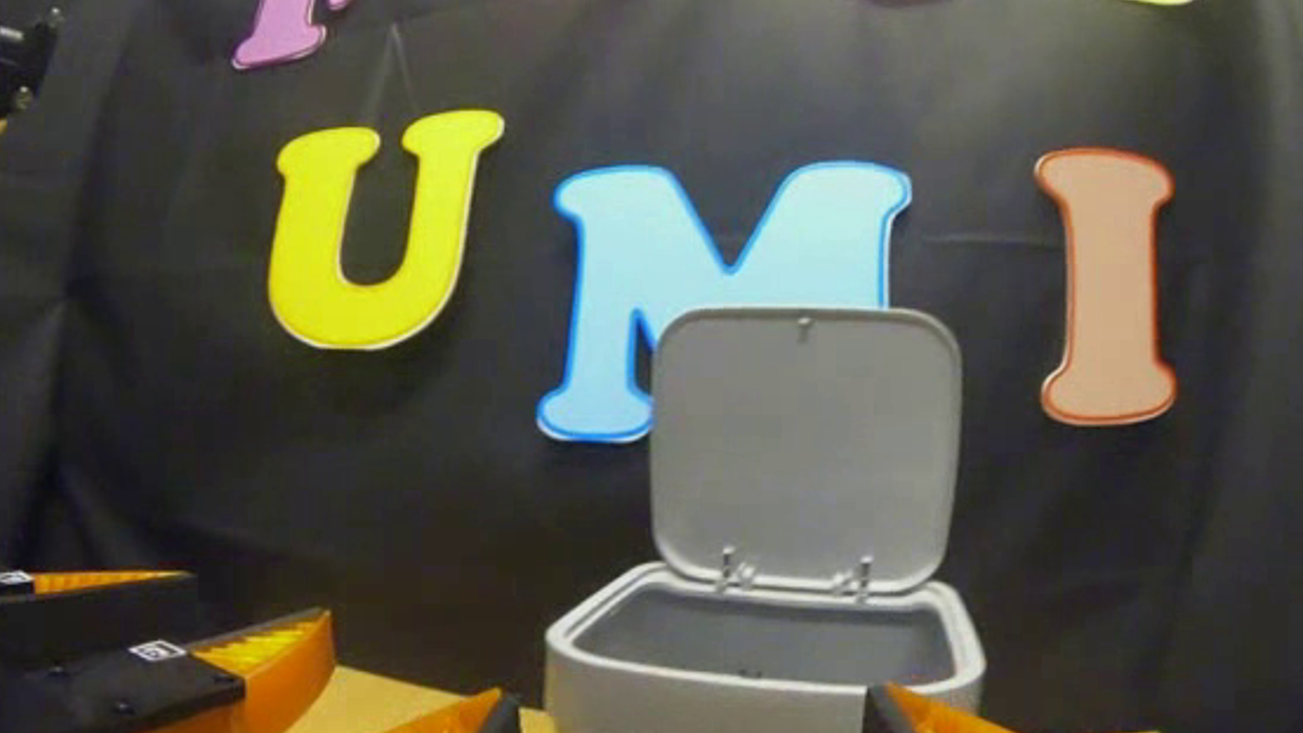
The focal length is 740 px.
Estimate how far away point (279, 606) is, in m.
0.775
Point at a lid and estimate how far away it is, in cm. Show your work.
Location: (807, 390)
Edge pixels: (649, 447), (955, 447)
Size in pixels = 955 - 649 = 306 px
True size ≈ 19.2 cm
Distance from the camera = focal length × true size / size in pixels = 740 × 19.2 / 306 = 46.4 cm
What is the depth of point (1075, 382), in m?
0.648
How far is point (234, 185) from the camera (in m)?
0.824
